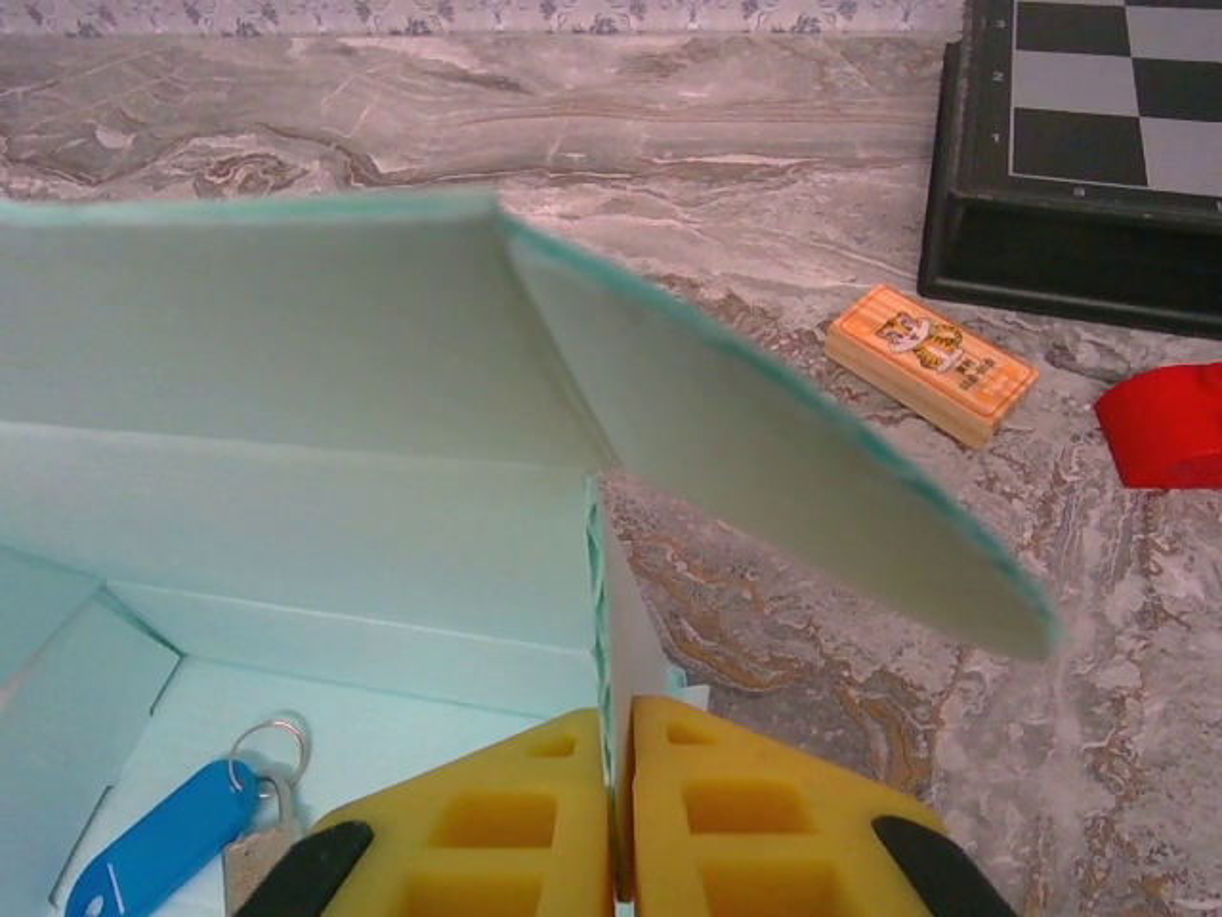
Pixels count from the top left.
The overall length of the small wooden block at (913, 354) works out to 59 millimeters.
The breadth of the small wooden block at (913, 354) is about 30 millimeters.
